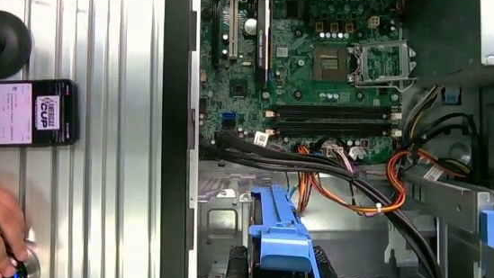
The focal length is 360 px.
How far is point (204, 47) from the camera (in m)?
0.43
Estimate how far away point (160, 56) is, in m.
0.44
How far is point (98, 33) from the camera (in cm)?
43.9
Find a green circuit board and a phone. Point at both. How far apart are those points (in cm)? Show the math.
Green circuit board: pixel (323, 17), depth ≈ 43.3 cm
Phone: pixel (31, 112), depth ≈ 42.1 cm
Gap across the image ≈ 36.9 cm
Depth gap = 43.3 − 42.1 = 1.2 cm
Total distance = √(gap across the image² + depth gap²) = √(36.9² + 1.2²) = 36.9 cm
